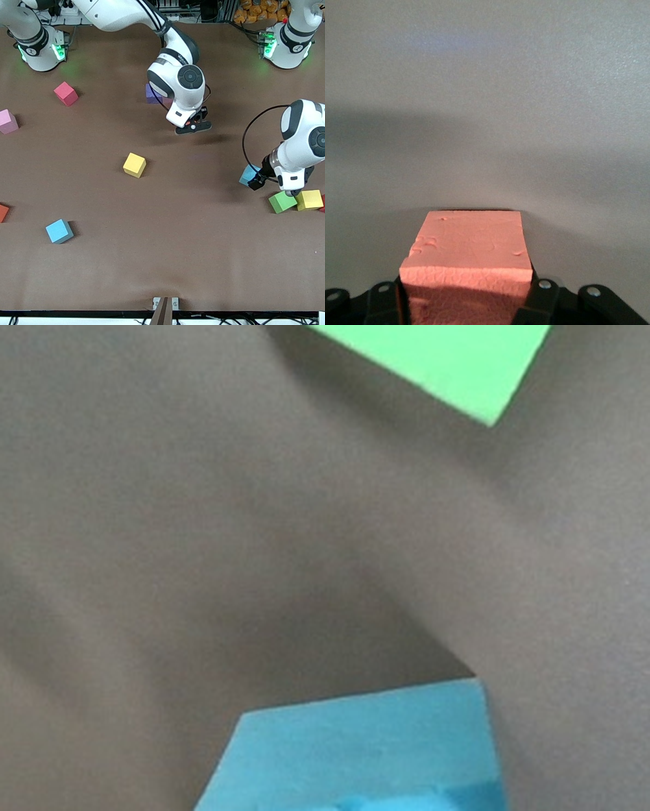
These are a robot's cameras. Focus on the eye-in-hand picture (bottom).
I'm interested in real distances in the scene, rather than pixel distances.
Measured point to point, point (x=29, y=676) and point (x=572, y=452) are 5.7 inches apart.
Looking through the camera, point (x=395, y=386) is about 7.7 inches away.
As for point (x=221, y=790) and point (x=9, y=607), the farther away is point (x=9, y=607).
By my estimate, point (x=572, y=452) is 7.7 inches from the camera.
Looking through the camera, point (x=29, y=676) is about 8.8 inches away.
